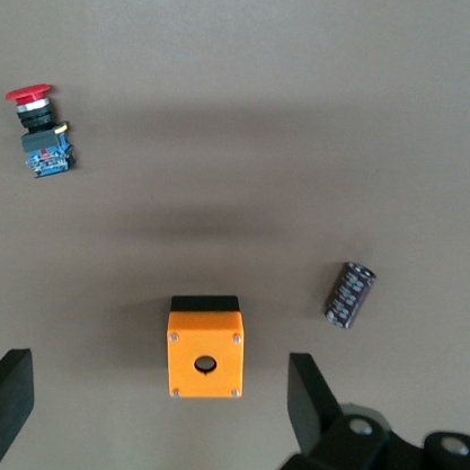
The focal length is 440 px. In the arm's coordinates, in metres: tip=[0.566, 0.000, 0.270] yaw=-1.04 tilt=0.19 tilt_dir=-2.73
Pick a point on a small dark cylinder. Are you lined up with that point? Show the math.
Small dark cylinder: pixel (349, 294)
Going straight down, the gripper lands at: (185, 183)
Gap right in the picture ≈ 0.164 m
Gap up in the picture ≈ -0.110 m
Picture right, in the arm's axes = (cos(yaw), sin(yaw)) = (cos(-1.04), sin(-1.04)) = (0.506, -0.862)
Picture up, in the arm's axes = (-sin(yaw), cos(yaw)) = (0.862, 0.506)
Move = gap right * picture right + gap up * picture up = 0.164 * (0.506, -0.862) + (-0.110) * (0.862, 0.506) = (-0.012, -0.197) m
Target = tip + move = (0.566, 0.000) + (-0.012, -0.197) = (0.554, -0.197) m
Length of the move = sqrt((-0.012)^2 + (-0.197)^2) = 0.197 m
Lined up (within 0.02 m)? 0.197 >= 0.02, so no
